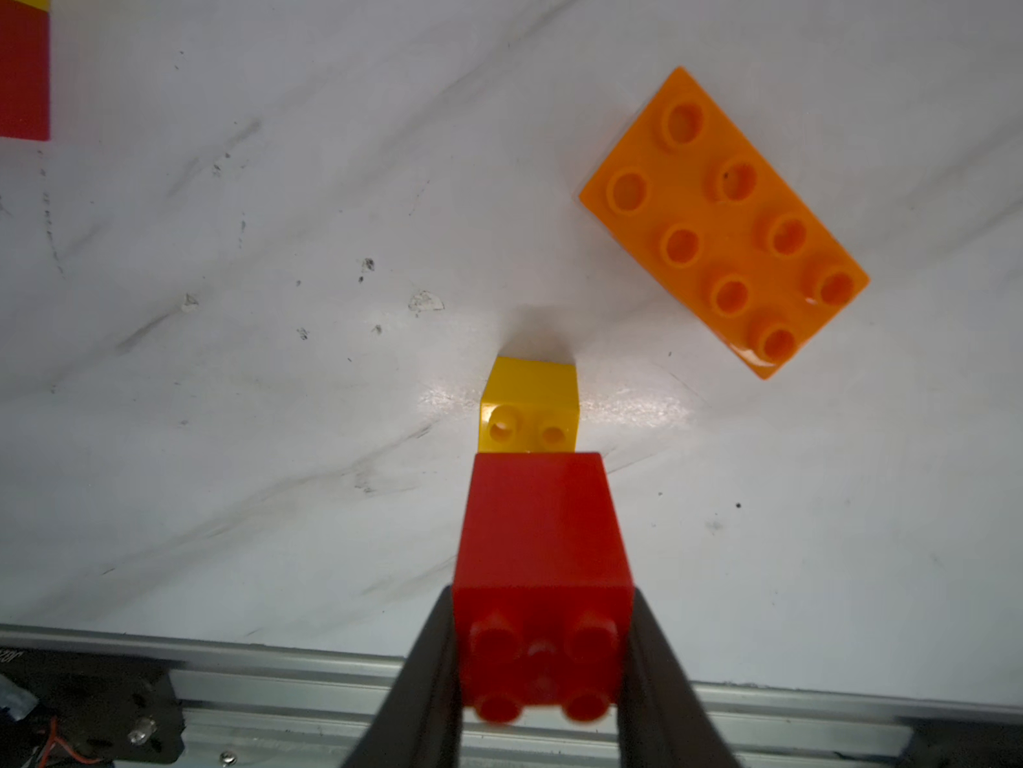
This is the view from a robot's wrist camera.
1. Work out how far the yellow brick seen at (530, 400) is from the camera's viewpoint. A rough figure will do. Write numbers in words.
fourteen centimetres
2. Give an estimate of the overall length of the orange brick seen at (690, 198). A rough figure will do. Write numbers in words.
six centimetres
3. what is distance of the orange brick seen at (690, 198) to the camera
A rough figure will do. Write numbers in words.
ten centimetres
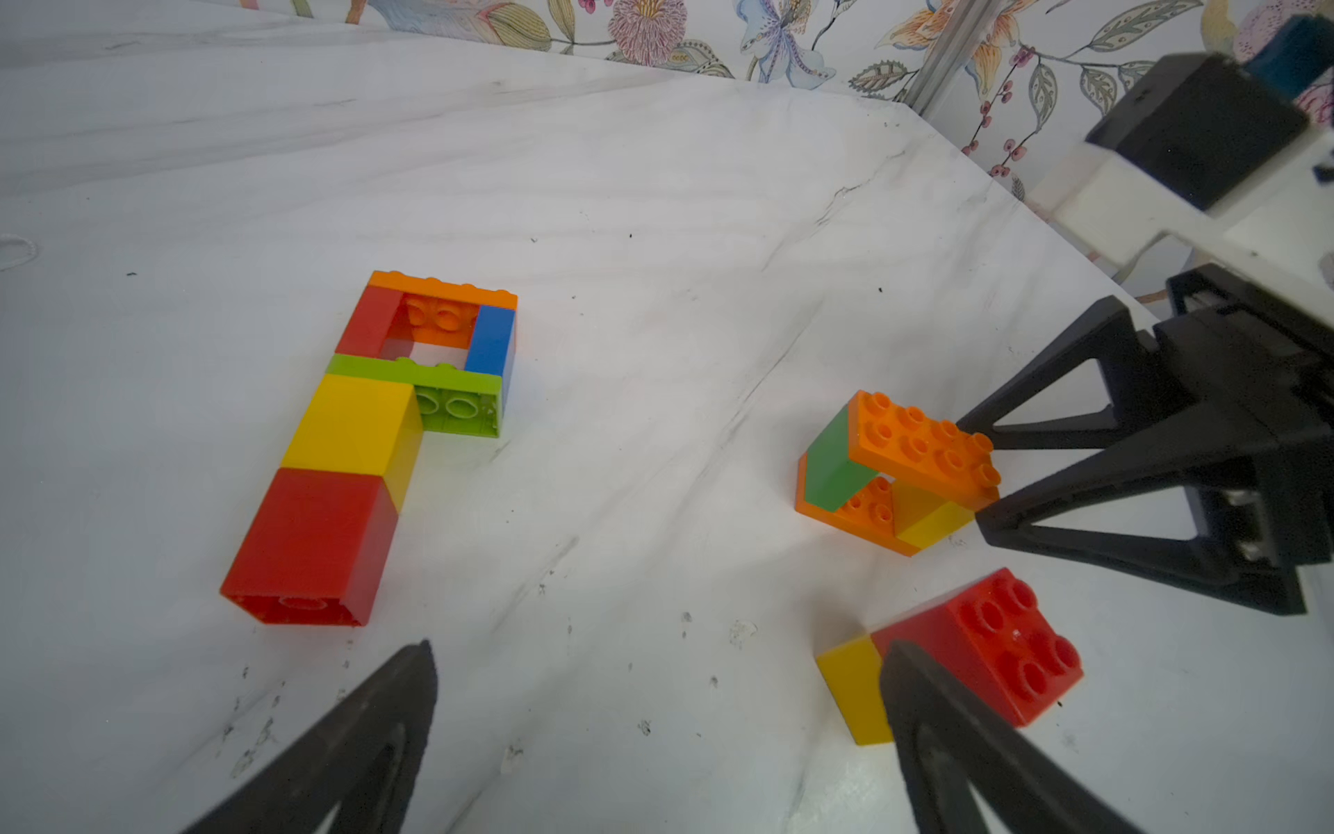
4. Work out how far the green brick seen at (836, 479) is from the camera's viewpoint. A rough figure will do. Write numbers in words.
twenty centimetres
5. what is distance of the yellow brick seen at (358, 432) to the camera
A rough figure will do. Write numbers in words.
seventeen centimetres
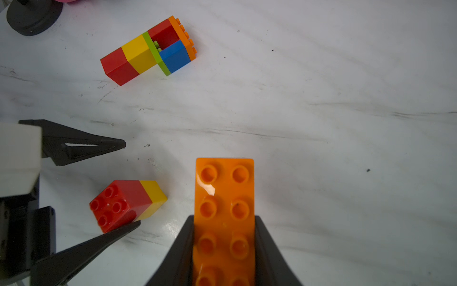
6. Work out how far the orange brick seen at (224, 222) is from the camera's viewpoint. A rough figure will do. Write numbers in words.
eight centimetres
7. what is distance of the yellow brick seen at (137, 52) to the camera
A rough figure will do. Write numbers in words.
twenty-four centimetres
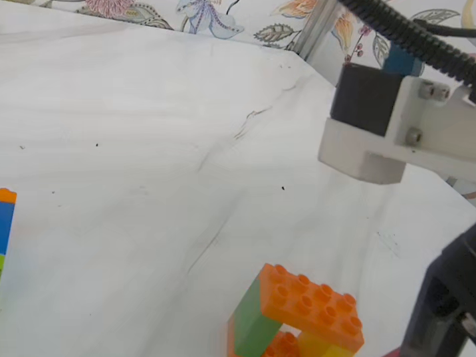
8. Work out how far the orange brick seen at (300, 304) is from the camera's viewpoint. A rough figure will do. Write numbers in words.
twenty-six centimetres
